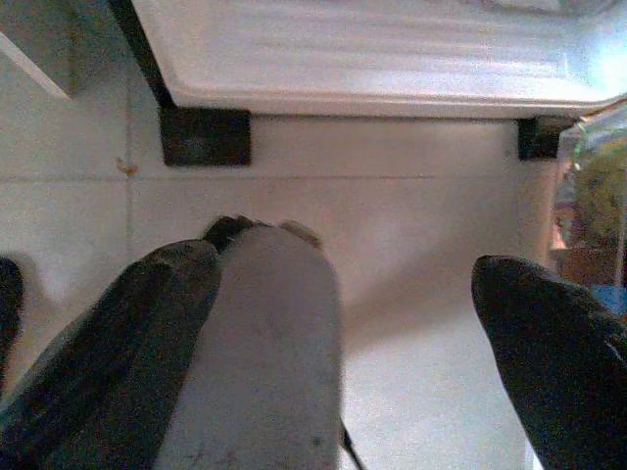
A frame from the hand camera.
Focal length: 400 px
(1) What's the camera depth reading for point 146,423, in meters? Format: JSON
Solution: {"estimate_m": 0.065}
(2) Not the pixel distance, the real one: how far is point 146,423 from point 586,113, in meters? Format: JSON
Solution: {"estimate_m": 0.555}
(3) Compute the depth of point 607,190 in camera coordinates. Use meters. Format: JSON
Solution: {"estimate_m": 0.460}
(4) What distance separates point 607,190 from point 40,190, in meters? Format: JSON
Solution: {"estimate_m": 0.694}
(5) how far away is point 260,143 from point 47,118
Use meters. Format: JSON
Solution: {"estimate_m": 0.267}
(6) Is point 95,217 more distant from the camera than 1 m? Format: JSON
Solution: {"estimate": false}
